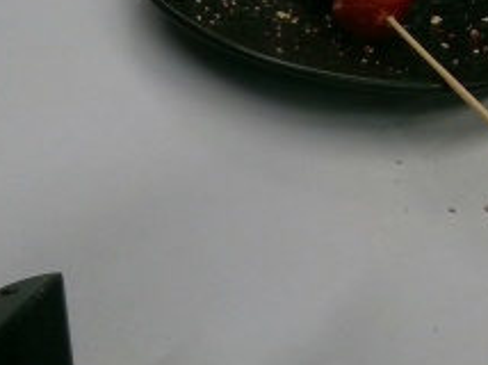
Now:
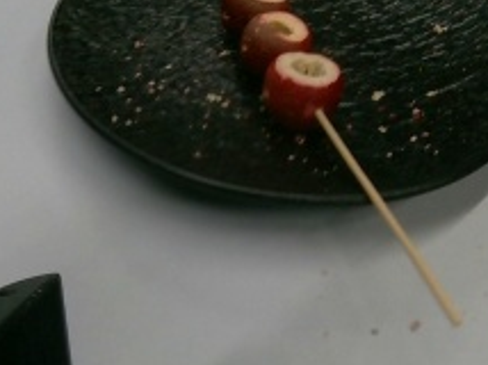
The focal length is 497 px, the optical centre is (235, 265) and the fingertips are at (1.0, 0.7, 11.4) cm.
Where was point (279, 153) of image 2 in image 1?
[351, 57]
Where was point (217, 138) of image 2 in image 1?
[292, 43]
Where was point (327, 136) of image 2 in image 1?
[401, 38]
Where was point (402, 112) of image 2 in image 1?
[461, 34]
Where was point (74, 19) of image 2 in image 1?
out of view
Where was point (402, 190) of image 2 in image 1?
[474, 83]
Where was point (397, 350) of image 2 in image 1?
[473, 228]
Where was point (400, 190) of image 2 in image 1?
[472, 83]
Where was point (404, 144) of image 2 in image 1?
[468, 55]
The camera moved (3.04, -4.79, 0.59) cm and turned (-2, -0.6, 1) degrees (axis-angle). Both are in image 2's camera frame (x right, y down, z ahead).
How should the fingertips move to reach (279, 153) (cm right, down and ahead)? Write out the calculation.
Match in image 1: (351, 57)
Lens distortion: small
Corrected for the turn = (351, 57) rotated by (2, 0.6, -1) degrees = (354, 34)
Parallax in y = 34 − 153 = -119 px
Pixels from centre = 34 − 265 = -231 px
Depth = (focal length × move down − pixels from centre × move ahead) ÷ parallax = (497 × (-4.79) − (-231) × 0.59) ÷ (-119) = (-2380.63 − (-136.29)) ÷ (-119) = -2244.34 ÷ (-119) = 18.9 cm
Right of the camera = (x − centre x) × depth ÷ focal length = (279 − 235) × 18.9 ÷ 497 = 1.7 cm
Down from the camera = (y − centre y) × depth ÷ focal length = (153 − 265) × 18.9 ÷ 497 = -4.3 cm
Offset = (right, down, depth) − fingertips = (1.7, -4.3, 18.9) − (1.0, 0.7, 11.4) = (0.7, -5.0, 7.5) cm
Would the fingertips close on that exact spot? no
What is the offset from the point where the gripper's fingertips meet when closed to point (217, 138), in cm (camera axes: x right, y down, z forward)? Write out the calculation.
Match in image 1: (292, 43)
Lens distortion: small
Corrected for the turn = (292, 43) rotated by (2, 0.6, -1) degrees = (294, 21)
Parallax in y = 21 − 138 = -117 px
Pixels from centre = 21 − 265 = -244 px
Depth = (focal length × move down − pixels from centre × move ahead) ÷ parallax = (497 × (-4.79) − (-244) × 0.59) ÷ (-117) = (-2380.63 − (-143.96)) ÷ (-117) = -2236.67 ÷ (-117) = 19.1 cm
Right of the camera = (x − centre x) × depth ÷ focal length = (217 − 235) × 19.1 ÷ 497 = -0.7 cm
Down from the camera = (y − centre y) × depth ÷ focal length = (138 − 265) × 19.1 ÷ 497 = -4.9 cm
Offset = (right, down, depth) − fingertips = (-0.7, -4.9, 19.1) − (1.0, 0.7, 11.4) = (-1.7, -5.6, 7.7) cm
Would the fingertips close on that exact spot? no
